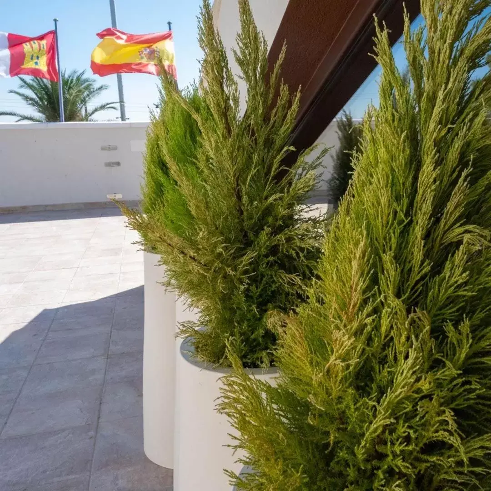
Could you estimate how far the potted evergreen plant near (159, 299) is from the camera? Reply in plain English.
About 3.14 m.
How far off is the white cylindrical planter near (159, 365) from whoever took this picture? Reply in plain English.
I'd estimate 3.18 m.
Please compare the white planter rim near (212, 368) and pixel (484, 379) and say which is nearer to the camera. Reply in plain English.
Pixel (484, 379) is closest.
